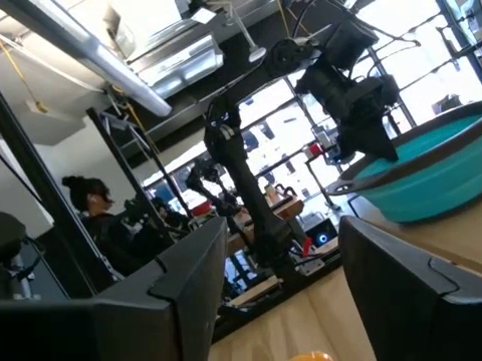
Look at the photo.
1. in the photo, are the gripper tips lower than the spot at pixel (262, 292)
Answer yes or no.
No.
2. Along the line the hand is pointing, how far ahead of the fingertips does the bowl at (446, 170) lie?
About 20.4 cm, forward only.
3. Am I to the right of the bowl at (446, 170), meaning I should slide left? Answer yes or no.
no
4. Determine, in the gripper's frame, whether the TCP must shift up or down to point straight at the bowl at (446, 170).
You'd move down.
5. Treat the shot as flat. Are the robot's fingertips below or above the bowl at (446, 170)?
The robot's fingertips appear below the bowl at (446, 170) in the shot.
